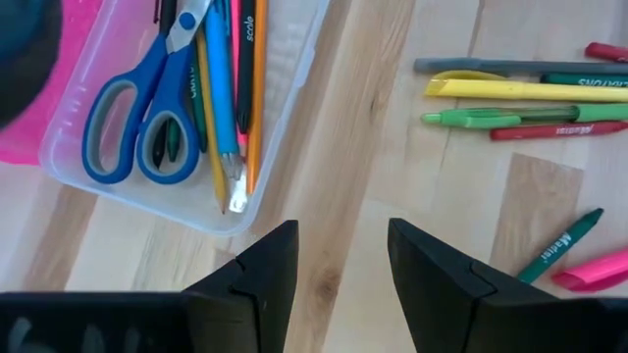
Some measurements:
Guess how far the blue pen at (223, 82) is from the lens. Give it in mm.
~207mm
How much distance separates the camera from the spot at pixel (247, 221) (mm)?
~193mm
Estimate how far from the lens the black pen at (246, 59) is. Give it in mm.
~208mm
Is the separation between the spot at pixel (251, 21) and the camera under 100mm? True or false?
False
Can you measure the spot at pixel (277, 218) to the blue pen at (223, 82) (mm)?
~95mm
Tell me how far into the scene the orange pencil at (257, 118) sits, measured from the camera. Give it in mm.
~209mm
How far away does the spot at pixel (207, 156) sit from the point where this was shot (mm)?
~213mm
